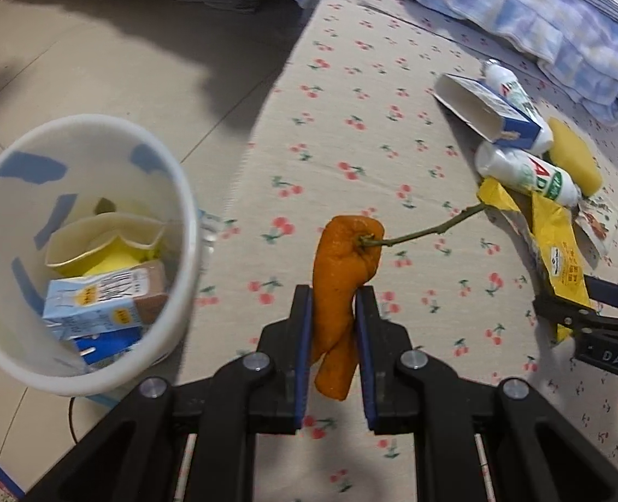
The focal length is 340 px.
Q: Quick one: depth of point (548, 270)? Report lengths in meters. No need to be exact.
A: 0.21
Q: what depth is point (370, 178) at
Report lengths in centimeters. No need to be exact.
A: 22
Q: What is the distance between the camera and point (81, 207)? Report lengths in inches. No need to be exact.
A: 11
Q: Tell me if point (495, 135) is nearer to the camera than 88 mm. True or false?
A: false
